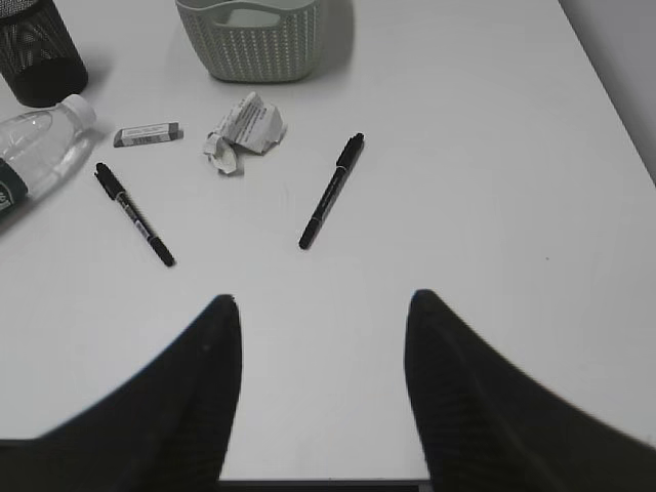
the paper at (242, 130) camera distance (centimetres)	46.3
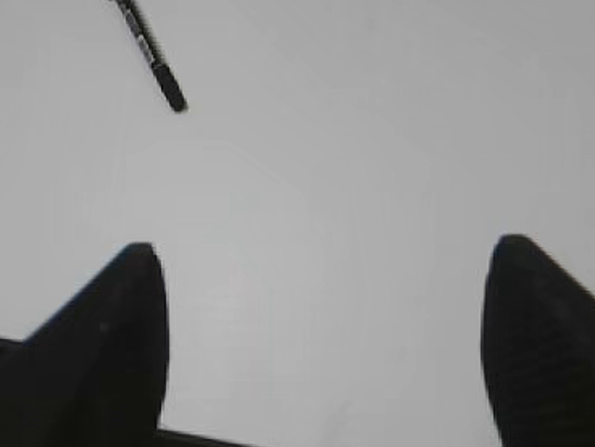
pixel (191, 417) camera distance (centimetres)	34.1
